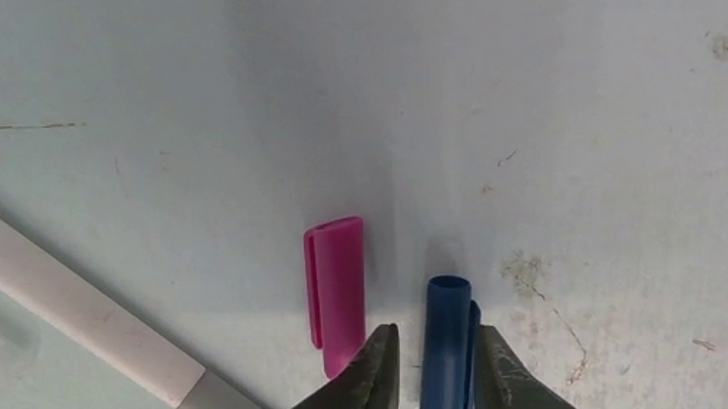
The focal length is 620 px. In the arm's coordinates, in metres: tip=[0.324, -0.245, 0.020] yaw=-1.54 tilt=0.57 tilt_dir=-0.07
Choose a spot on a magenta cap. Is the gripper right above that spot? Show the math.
Magenta cap: pixel (328, 240)
Where the gripper would land: (434, 330)
Offset right in the picture ~ -0.024 m
Offset up in the picture ~ 0.025 m
Picture right, in the arm's axes = (cos(yaw), sin(yaw)) = (cos(-1.54), sin(-1.54)) = (0.031, -1.000)
Picture up, in the arm's axes = (-sin(yaw), cos(yaw)) = (1.000, 0.031)
Move = offset right * picture right + offset up * picture up = -0.024 * (0.031, -1.000) + 0.025 * (1.000, 0.031) = (0.024, 0.025) m
Target = tip + move = (0.324, -0.245) + (0.024, 0.025) = (0.348, -0.220) m
Distance to move = sqrt(0.024**2 + 0.025**2) = 0.035 m
Lined up (within 0.02 m)? 0.035 >= 0.02, so no
